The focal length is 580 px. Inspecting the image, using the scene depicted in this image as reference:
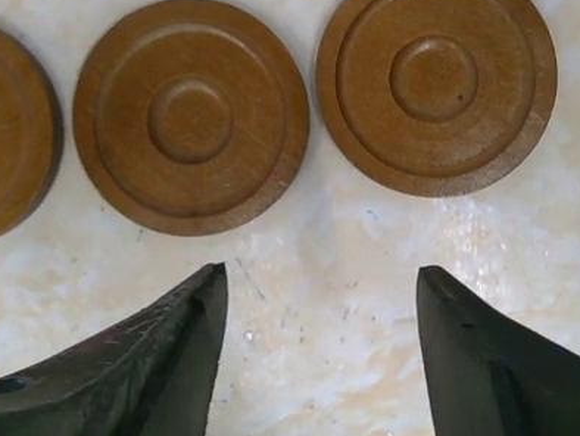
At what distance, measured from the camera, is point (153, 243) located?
284 mm

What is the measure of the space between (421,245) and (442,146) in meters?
0.048

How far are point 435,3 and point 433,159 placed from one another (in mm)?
71

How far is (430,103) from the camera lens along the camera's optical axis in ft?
0.853

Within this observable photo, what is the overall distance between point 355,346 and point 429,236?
0.210ft

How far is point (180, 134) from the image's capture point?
272mm

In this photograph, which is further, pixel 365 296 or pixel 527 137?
pixel 365 296

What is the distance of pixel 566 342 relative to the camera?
0.884 feet

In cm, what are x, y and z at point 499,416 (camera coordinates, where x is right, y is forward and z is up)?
(2.9, 8.0, -2.8)

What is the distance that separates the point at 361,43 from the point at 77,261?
0.560 feet

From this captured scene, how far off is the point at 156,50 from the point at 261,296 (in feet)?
0.410

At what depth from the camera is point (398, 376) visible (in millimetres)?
278

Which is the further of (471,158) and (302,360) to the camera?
(302,360)

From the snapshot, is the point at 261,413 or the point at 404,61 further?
the point at 261,413

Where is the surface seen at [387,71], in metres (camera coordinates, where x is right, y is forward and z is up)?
(0.045, 0.258, 0.067)

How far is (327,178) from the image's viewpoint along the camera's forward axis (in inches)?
10.78

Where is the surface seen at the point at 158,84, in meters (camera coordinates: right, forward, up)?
(-0.060, 0.270, 0.062)

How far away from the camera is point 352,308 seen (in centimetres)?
27.8

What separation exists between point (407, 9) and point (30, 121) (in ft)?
0.594

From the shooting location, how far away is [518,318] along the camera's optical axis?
27.1cm

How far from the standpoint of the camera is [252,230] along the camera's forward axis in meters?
0.279
